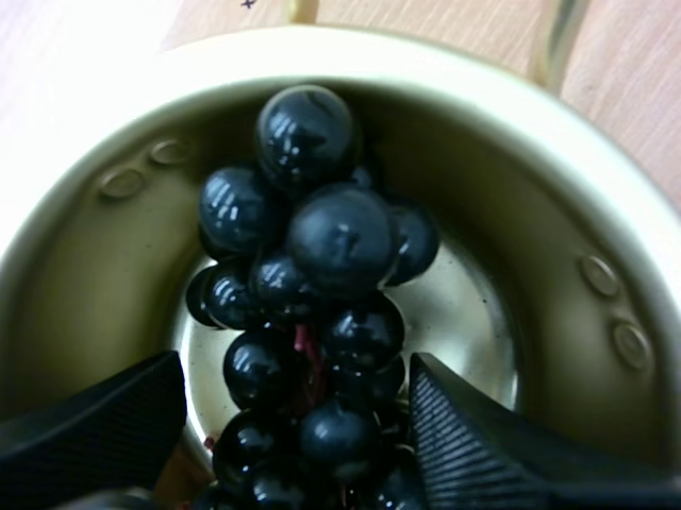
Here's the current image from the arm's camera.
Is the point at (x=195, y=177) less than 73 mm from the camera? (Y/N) N.
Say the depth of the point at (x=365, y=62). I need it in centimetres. 7.9 cm.
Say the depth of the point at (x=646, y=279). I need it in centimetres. 7.3 cm.
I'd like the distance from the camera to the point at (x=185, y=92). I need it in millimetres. 85 mm.
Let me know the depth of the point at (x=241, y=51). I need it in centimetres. 8.2 cm.
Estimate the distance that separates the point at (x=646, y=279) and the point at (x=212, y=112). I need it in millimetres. 91 mm.
